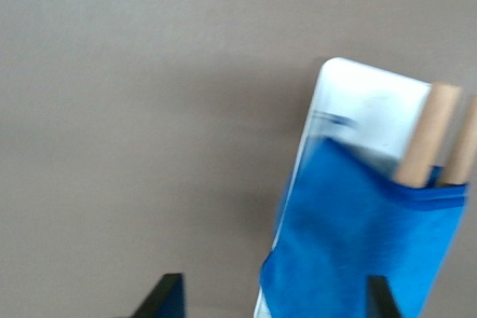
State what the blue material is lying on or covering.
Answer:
The blue material covers part of a shiny, pale flat object.
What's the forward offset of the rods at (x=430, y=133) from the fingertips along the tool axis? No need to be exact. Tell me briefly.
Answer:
5 centimeters along the approach axis.
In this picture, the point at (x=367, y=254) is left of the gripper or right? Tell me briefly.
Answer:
Right, as far as I can tell.
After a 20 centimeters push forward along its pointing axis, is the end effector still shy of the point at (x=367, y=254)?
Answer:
no
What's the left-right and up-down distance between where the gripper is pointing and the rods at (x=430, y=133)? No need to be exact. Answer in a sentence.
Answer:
Shift 8 centimeters right and 7 centimeters up.
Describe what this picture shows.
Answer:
A blue fabric-like piece covers part of a shiny, pale flat object, with two light brown rods beside its upper edge, on a plain grey-brown surface with dark gripper tips at the bottom.
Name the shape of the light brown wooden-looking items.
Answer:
Long, straight rods
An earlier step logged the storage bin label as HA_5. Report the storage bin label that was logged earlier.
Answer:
The storage bin label logged earlier was HA_5.
